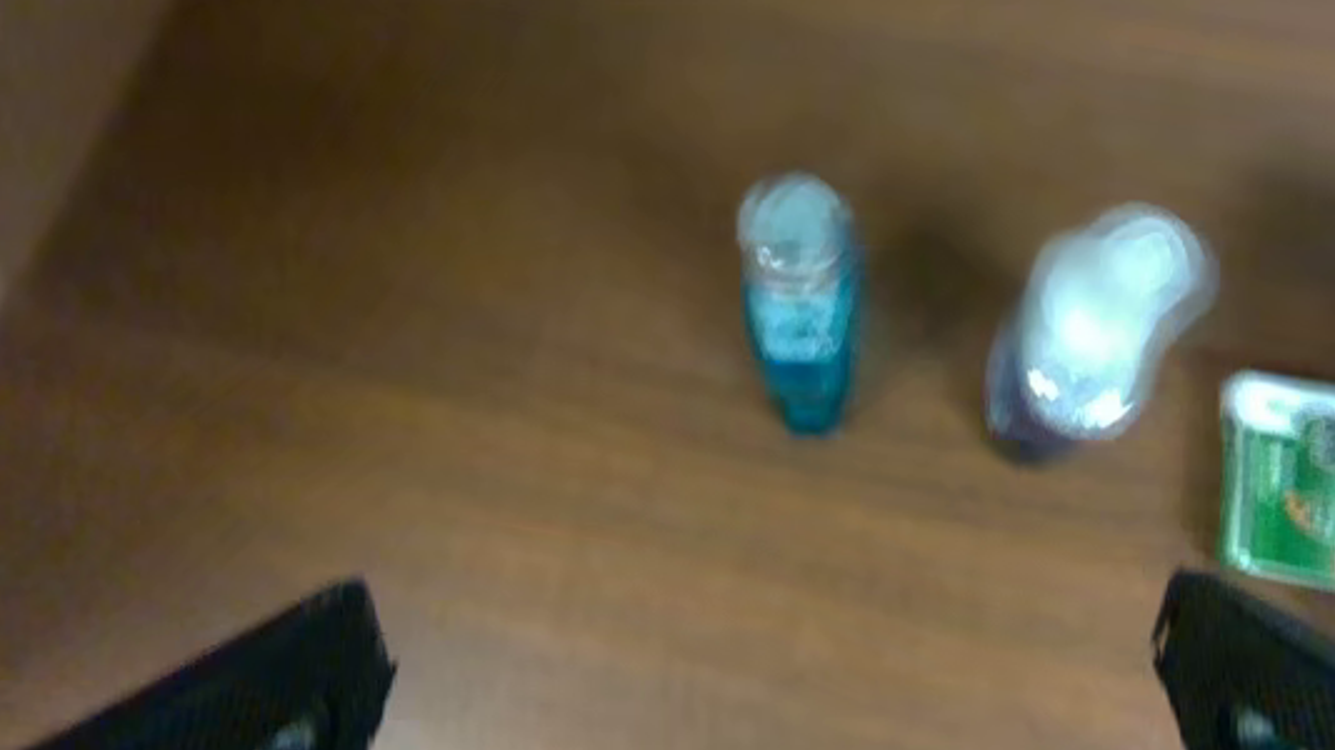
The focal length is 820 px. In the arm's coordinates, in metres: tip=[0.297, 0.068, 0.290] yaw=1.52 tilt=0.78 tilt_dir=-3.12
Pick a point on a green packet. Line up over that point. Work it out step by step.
Green packet: pixel (1293, 418)
Going straight down, the gripper lands at: (826, 610)
Gap right in the picture ≈ 0.215 m
Gap up in the picture ≈ 0.085 m
Picture right, in the arm's axes = (cos(yaw), sin(yaw)) = (cos(1.52), sin(1.52)) = (0.051, 0.999)
Picture up, in the arm's axes = (-sin(yaw), cos(yaw)) = (-0.999, 0.051)
Move = gap right × picture right + gap up × picture up = 0.215 × (0.051, 0.999) + 0.085 × (-0.999, 0.051) = (-0.074, 0.219) m
Goal = tip + move = (0.297, 0.068) + (-0.074, 0.219) = (0.223, 0.287) m
Distance to move = √((-0.074)² + 0.219²) = 0.231 m
Lined up already (within 0.02 m)? 0.231 ≥ 0.02, so no
